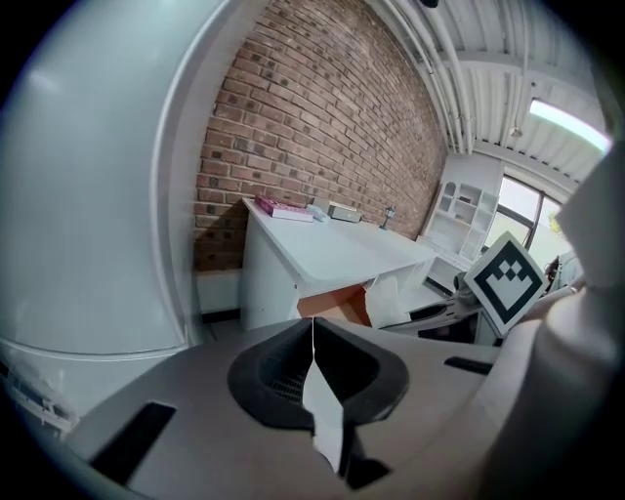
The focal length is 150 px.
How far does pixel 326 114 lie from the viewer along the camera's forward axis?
623mm

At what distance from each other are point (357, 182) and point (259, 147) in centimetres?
71.1

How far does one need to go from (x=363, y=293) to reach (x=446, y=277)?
2.990m

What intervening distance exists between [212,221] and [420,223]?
10.074ft

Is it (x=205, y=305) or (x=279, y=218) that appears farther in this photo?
(x=205, y=305)

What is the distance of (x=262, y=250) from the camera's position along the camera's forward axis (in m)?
0.434

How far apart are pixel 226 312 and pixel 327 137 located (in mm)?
1190

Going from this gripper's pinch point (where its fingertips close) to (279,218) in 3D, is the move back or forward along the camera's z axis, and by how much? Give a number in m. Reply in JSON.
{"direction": "forward", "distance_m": 0.330}

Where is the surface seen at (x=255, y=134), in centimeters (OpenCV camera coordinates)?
(-23.7, -48.5, 50.9)

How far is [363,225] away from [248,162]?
0.746 m

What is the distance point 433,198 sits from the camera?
7.655 ft

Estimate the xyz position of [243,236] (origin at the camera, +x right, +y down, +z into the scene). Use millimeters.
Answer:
(-340, -61, 700)

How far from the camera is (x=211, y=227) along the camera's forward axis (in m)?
0.585

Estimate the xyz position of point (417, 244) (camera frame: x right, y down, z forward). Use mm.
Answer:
(787, -32, 963)

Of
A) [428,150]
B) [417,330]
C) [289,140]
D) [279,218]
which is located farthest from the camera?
[428,150]

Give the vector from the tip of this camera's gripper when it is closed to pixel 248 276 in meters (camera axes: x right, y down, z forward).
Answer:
(-0.279, 0.067, 0.491)

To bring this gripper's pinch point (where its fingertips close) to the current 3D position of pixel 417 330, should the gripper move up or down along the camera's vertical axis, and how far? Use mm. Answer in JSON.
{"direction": "down", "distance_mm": 36}

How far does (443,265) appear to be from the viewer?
2261 mm

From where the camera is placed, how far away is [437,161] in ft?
5.857

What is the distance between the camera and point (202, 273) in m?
0.643

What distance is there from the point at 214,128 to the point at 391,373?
0.745 m

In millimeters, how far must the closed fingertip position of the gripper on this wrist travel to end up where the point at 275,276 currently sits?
261

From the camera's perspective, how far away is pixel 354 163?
34.95 inches

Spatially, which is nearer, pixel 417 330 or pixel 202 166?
pixel 417 330

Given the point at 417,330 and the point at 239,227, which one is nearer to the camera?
the point at 417,330

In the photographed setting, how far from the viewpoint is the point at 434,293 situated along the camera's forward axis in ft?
6.863

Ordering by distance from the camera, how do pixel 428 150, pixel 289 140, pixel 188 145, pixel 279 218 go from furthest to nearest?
pixel 428 150 > pixel 289 140 > pixel 279 218 > pixel 188 145
